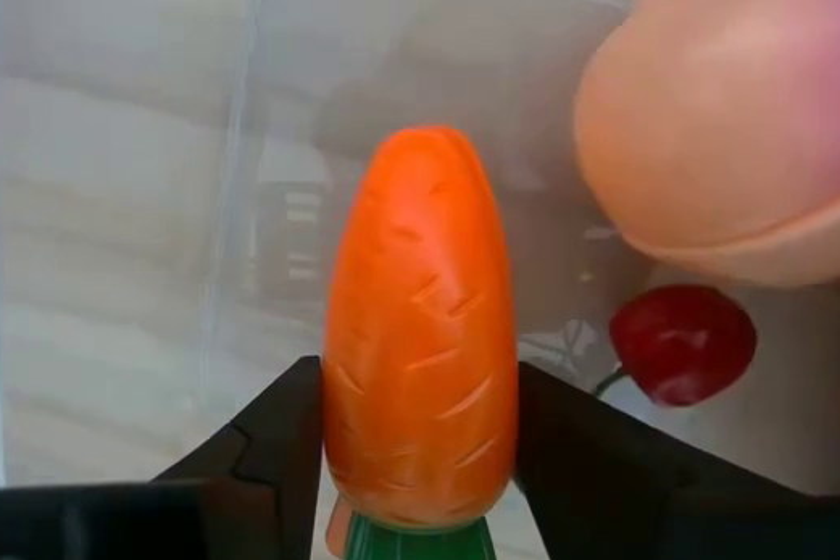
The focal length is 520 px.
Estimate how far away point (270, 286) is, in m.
0.139
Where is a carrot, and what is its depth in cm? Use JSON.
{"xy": [420, 371], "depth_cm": 8.9}
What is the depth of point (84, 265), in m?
0.143
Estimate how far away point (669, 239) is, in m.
0.082
